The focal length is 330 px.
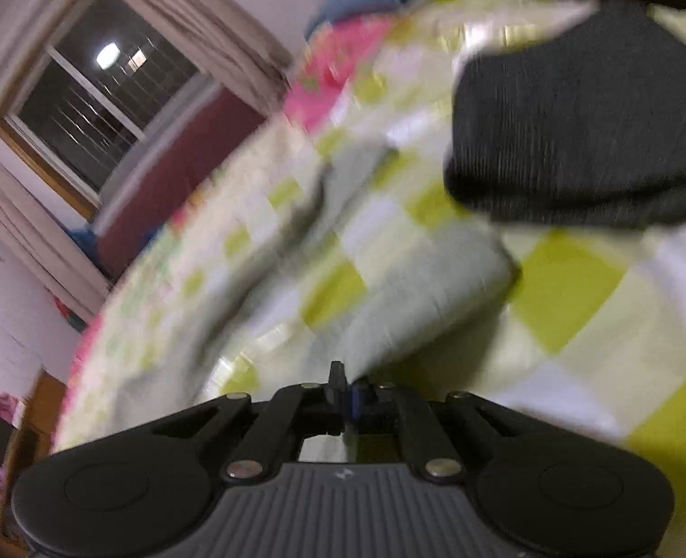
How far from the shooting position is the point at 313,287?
0.251 m

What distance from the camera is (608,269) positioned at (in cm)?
11.4

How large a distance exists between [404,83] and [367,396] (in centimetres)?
40.0

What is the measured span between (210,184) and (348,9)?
2.116ft

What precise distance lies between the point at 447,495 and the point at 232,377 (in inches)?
8.47

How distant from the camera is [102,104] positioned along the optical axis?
5.627 ft

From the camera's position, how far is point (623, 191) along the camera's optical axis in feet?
0.325

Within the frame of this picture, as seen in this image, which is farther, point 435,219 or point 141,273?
point 141,273

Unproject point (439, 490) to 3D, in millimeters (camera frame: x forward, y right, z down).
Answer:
(49, 17, 36)

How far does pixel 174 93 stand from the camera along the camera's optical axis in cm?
181.3

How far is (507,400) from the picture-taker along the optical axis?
0.117 m

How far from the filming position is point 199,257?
1.846ft

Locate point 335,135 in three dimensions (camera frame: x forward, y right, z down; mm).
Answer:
(454, -11, -204)

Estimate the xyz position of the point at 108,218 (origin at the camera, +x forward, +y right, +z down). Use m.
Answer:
(2.001, -1.692, -0.454)

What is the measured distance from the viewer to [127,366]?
1.581ft

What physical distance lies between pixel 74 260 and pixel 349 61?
94.28 inches

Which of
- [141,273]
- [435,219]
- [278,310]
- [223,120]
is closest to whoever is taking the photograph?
[435,219]

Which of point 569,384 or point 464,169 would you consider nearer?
point 569,384

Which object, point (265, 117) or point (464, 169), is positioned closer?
point (464, 169)

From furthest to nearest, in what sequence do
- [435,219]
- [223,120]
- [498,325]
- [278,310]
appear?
[223,120] → [278,310] → [435,219] → [498,325]

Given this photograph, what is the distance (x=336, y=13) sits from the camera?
0.561m

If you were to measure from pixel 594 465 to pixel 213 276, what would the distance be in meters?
0.482

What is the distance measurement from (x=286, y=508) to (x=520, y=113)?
0.187 meters
